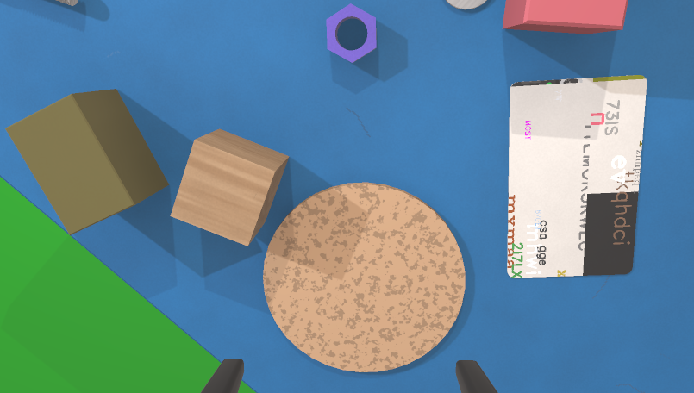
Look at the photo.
From the camera's point of view, is the coaster seen at (x=364, y=277) or the block seen at (x=88, y=157) farther away? The coaster
Camera distance of the cube seen at (x=228, y=185) in inches? 8.0 in
Estimate the camera's range to the nut seen at (x=339, y=20). Answer in inches. 8.2 in
What's the range from the camera to the card seen at (x=574, y=175) in inches? 8.9 in
Depth reading at point (x=75, y=188) in inches? 8.0 in
how far away is point (x=151, y=228) from the camera in this shot
Answer in inches. 9.6 in
